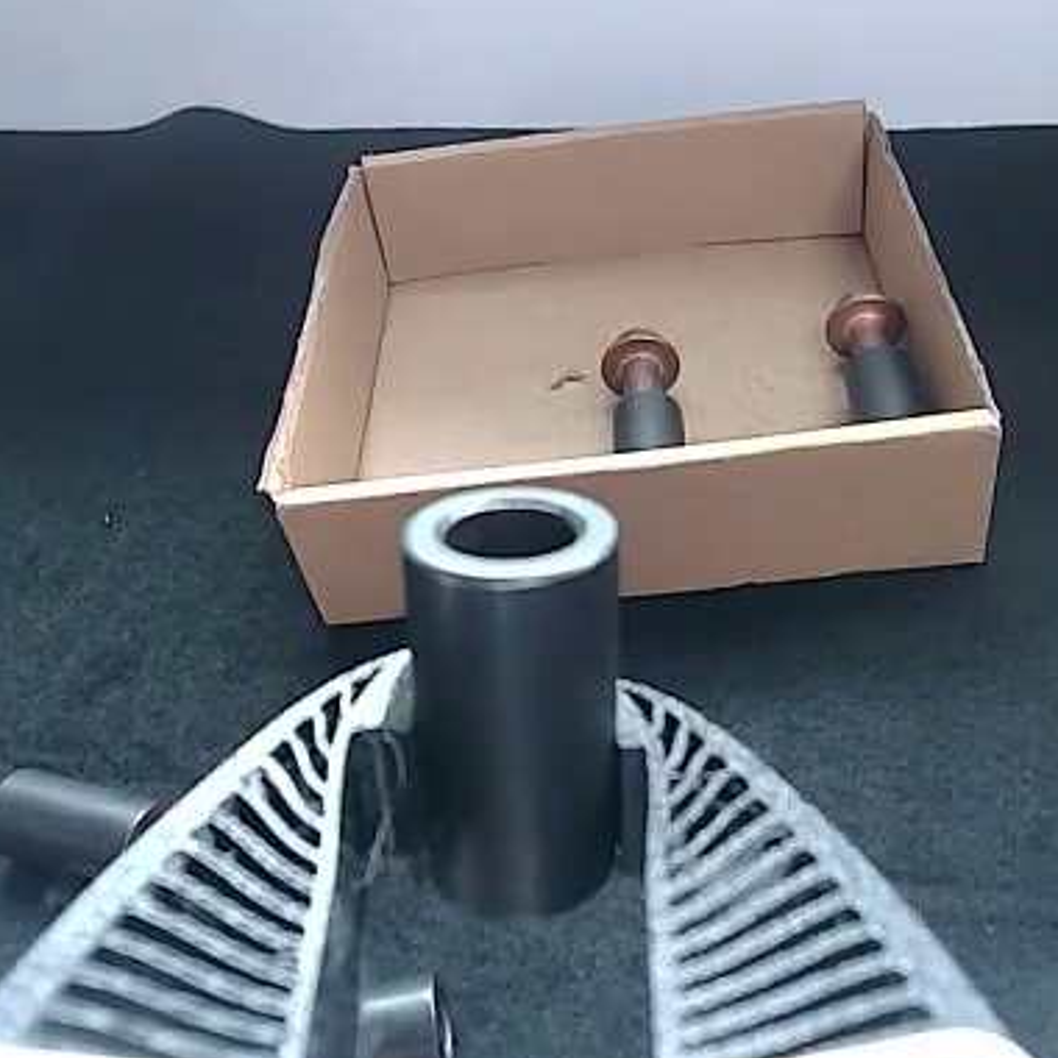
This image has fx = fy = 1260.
How broad is the cardboard box seen at (480,268)? [metres] Answer in a sentence.
=> The breadth of the cardboard box seen at (480,268) is about 0.164 m.
What does the dark grey steel cylindrical sleeve seen at (510,569) measure lengthwise? [metres] Answer in a sentence.
=> Based on the photo, the length of the dark grey steel cylindrical sleeve seen at (510,569) is estimated at 0.042 m.
How wide is the dark grey steel cylindrical sleeve seen at (510,569), for grasping purposes? [metres] Answer in a sentence.
=> The real-world width of the dark grey steel cylindrical sleeve seen at (510,569) is close to 0.019 m.
